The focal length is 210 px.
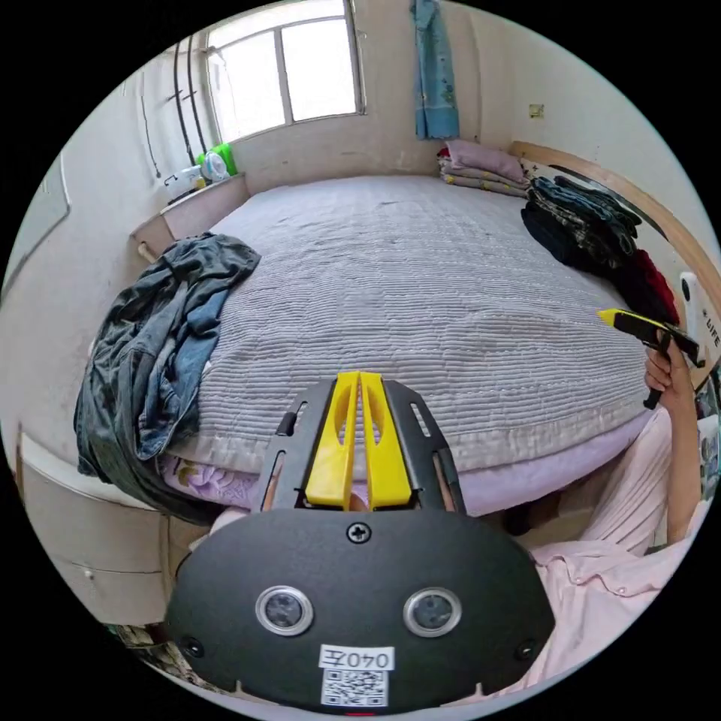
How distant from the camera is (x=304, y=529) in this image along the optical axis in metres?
0.047

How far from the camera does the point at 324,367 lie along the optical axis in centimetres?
31.6

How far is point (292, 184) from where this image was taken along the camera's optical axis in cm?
150.4

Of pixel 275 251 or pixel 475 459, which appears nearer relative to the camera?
pixel 475 459

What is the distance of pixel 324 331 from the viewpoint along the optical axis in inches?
14.20

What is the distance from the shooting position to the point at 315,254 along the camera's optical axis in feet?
1.809

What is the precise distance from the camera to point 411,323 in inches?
14.24

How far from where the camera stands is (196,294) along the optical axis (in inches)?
16.87

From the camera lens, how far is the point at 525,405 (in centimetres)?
26.2

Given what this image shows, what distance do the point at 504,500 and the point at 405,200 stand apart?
1.227 metres

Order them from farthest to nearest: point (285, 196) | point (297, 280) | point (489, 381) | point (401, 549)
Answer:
point (285, 196)
point (297, 280)
point (489, 381)
point (401, 549)

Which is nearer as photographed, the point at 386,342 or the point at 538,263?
the point at 386,342

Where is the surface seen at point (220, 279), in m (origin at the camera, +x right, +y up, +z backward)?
(-0.401, 0.243, -0.479)

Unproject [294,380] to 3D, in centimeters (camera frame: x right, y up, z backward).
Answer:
(-10.5, -2.0, -30.4)

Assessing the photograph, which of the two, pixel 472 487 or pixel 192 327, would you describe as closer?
pixel 472 487

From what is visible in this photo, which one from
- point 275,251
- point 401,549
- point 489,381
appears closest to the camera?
point 401,549

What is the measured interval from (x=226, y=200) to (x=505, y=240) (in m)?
2.102

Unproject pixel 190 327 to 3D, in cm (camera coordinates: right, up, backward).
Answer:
(-39.4, 8.9, -37.8)

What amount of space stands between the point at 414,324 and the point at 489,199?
1407 millimetres

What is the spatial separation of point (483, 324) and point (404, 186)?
4.468 ft

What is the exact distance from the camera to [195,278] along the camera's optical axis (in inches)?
17.55

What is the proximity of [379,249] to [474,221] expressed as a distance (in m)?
0.536

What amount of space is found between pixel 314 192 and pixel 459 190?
101.7cm
